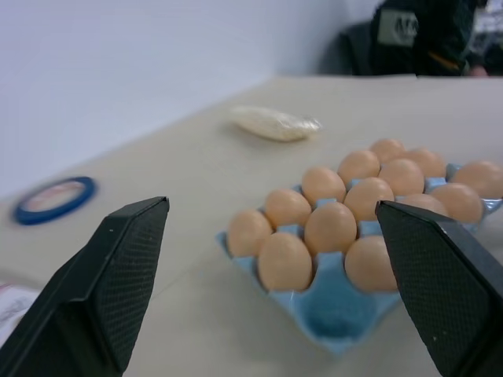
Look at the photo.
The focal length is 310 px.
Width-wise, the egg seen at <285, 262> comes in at 3.8 cm.
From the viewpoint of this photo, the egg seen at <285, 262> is 21.7 cm away.
